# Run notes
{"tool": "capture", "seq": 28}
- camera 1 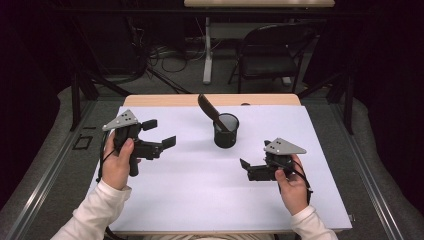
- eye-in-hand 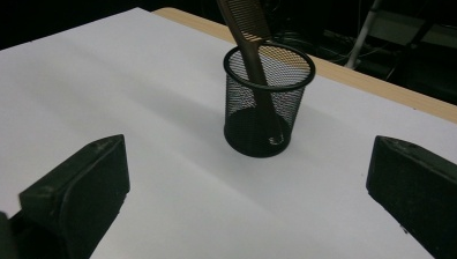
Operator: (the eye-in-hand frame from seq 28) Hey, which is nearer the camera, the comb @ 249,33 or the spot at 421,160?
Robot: Of the comb @ 249,33 and the spot at 421,160, the lower depth value goes to the spot at 421,160.
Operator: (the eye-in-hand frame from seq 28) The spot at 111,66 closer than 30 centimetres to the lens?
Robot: No
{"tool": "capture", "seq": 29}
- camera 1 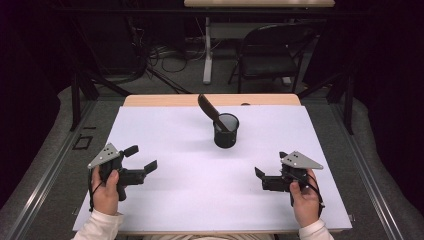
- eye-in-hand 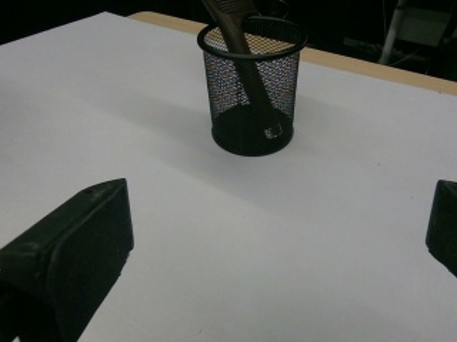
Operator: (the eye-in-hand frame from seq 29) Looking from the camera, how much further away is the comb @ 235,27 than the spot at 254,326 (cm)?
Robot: The additional distance from the camera to the comb @ 235,27, beyond the spot at 254,326, is 8.4 centimetres.
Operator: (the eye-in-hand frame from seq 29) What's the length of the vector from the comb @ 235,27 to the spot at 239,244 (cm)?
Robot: The distance of the comb @ 235,27 from the spot at 239,244 is about 18.1 centimetres.
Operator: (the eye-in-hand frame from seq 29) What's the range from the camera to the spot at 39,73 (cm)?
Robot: The range from the camera to the spot at 39,73 is 43.5 centimetres.
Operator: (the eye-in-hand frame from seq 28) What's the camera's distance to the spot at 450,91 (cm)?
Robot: From the lens, the spot at 450,91 is about 79.8 centimetres away.
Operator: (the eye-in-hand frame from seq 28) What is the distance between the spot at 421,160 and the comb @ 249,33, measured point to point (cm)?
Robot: Taking depth into account, the spot at 421,160 and the comb @ 249,33 are 22.2 centimetres apart.
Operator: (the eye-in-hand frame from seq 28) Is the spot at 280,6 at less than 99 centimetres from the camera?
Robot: No
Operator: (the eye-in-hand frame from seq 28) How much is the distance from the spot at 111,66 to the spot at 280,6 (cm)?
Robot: The spot at 111,66 and the spot at 280,6 sit about 180.4 centimetres from each other.
